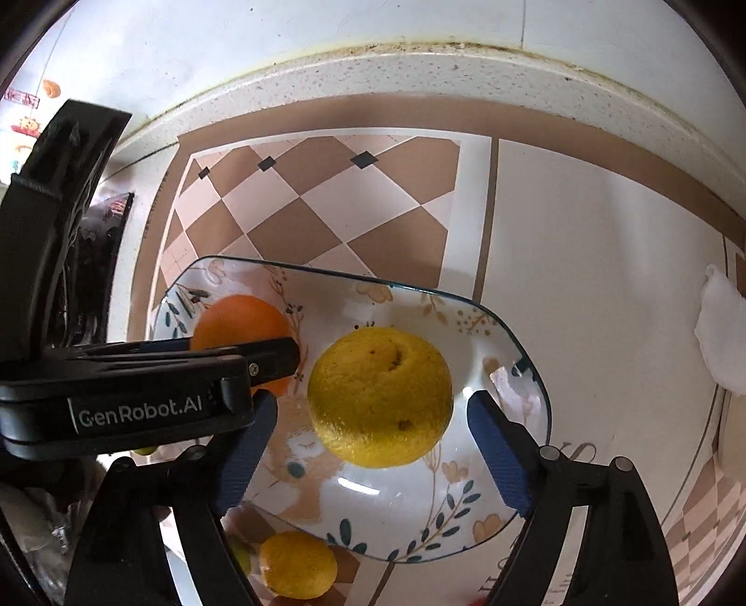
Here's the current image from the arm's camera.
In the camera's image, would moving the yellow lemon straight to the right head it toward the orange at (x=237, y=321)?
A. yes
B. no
B.
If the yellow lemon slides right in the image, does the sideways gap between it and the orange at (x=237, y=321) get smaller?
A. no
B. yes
A.
